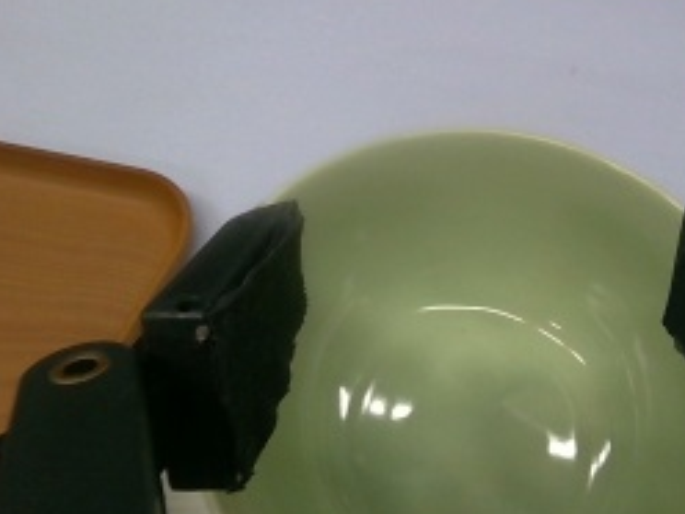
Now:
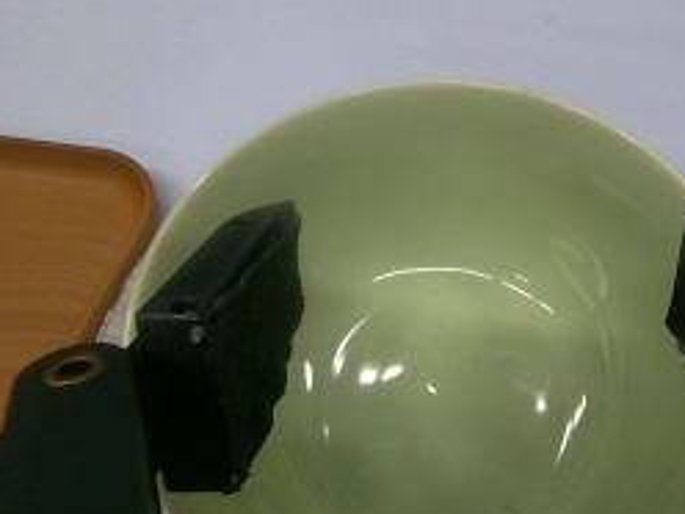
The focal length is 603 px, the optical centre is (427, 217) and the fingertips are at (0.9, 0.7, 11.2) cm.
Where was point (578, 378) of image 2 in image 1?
[603, 423]
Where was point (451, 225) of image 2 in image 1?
[485, 265]
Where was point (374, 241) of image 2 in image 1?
[404, 277]
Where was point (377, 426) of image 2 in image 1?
[405, 459]
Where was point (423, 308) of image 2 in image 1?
[451, 344]
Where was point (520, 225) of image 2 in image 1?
[551, 268]
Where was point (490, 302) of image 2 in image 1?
[516, 342]
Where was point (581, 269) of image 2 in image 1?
[611, 315]
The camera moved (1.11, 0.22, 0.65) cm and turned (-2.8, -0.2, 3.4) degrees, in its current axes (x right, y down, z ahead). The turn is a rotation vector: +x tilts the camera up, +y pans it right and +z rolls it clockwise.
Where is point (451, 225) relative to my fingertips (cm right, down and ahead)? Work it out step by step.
In image 1: (485, 265)
Lens distortion: small
With the camera's turn undone = (485, 265) rotated by (2.8, 0.2, -3.4) degrees = (489, 232)
Disparity in x = 489 − 451 = 38 px
Pixels from centre = 489 − 427 = 62 px
Depth = (focal length × move right − pixels from centre × move ahead) / disparity = (603 × 1.11 − 62 × 0.65) / 38 = (669.33 − 40.3) / 38 = 629.03 / 38 = 16.6 cm
Right of the camera = (x − centre x) × depth / focal length = (451 − 427) × 16.6 / 603 = 0.7 cm
Down from the camera = (y − centre y) × depth / focal length = (225 − 217) × 16.6 / 603 = 0.2 cm
Offset = (right, down, depth) − fingertips = (0.7, 0.2, 16.6) − (0.9, 0.7, 11.2) = (-0.2, -0.5, 5.4) cm
Between the fingers? no
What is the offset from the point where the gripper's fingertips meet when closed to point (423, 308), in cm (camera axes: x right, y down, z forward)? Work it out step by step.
In image 1: (451, 344)
Lens distortion: small
With the camera's turn undone = (451, 344) rotated by (2.8, 0.2, -3.4) degrees = (459, 312)
Disparity in x = 459 − 423 = 36 px
Pixels from centre = 459 − 427 = 32 px
Depth = (focal length × move right − pixels from centre × move ahead) / disparity = (603 × 1.11 − 32 × 0.65) / 36 = (669.33 − 20.8) / 36 = 648.53 / 36 = 18.0 cm
Right of the camera = (x − centre x) × depth / focal length = (423 − 427) × 18.0 / 603 = -0.1 cm
Down from the camera = (y − centre y) × depth / focal length = (308 − 217) × 18.0 / 603 = 2.7 cm
Offset = (right, down, depth) − fingertips = (-0.1, 2.7, 18.0) − (0.9, 0.7, 11.2) = (-1.0, 2.0, 6.8) cm
Between the fingers? no
